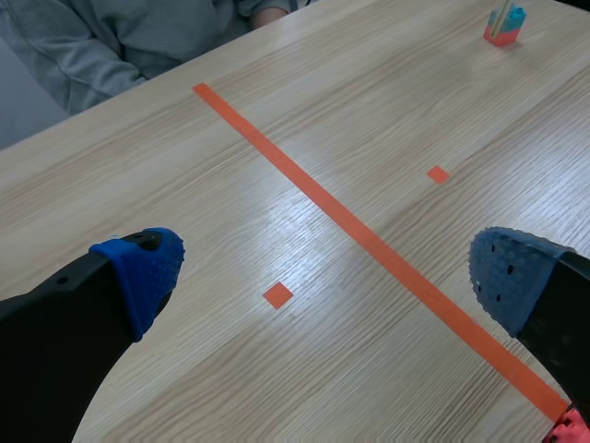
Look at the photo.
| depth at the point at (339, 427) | 26.4 cm. |
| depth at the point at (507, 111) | 44.0 cm. |
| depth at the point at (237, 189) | 39.8 cm. |
